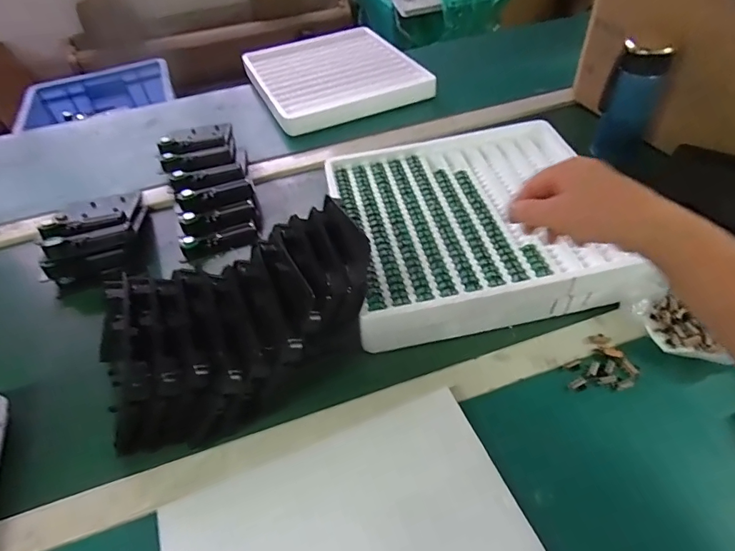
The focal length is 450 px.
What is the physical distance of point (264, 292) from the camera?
0.43 metres

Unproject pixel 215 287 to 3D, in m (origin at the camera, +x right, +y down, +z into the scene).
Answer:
(-0.148, 0.012, 0.440)

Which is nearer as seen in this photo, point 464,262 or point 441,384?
point 441,384

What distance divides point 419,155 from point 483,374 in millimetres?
329

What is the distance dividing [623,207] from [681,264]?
0.05 metres

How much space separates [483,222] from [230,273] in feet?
0.95

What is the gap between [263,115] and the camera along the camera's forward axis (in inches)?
33.68

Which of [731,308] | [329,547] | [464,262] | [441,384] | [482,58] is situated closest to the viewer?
[731,308]

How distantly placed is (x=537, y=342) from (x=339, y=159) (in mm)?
357

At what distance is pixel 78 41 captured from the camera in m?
1.77

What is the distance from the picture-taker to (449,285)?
0.47m

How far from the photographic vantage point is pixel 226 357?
393 mm

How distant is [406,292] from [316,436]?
16.6 cm

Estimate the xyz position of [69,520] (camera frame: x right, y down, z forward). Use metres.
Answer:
(-0.250, 0.206, 0.380)

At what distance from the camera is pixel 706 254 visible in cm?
29.1

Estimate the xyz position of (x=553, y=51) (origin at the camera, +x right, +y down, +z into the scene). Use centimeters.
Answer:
(34.3, -41.3, 83.2)

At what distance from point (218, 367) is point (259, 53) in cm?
77.7

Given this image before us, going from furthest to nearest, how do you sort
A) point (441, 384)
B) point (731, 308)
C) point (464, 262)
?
point (464, 262) > point (441, 384) > point (731, 308)

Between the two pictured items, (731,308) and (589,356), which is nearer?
(731,308)

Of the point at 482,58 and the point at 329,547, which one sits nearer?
the point at 329,547

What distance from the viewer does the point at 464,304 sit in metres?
0.46

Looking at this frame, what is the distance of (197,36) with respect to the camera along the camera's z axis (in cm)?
181.9

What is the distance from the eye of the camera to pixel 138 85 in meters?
1.32
